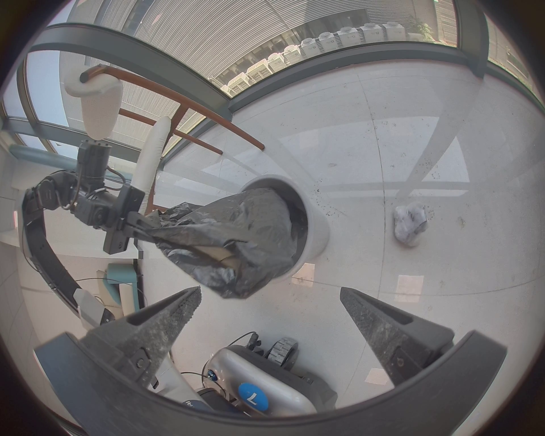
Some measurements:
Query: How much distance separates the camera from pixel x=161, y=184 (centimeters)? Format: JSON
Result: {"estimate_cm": 160.9}
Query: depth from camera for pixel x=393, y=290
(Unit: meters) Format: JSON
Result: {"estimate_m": 0.317}
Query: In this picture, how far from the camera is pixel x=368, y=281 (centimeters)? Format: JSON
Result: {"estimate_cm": 36.5}
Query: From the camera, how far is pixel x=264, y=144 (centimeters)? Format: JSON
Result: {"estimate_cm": 66.2}
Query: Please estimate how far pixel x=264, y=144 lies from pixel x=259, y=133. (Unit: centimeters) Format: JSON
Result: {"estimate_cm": 8.7}
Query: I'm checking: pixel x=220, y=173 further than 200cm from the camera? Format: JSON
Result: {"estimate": false}
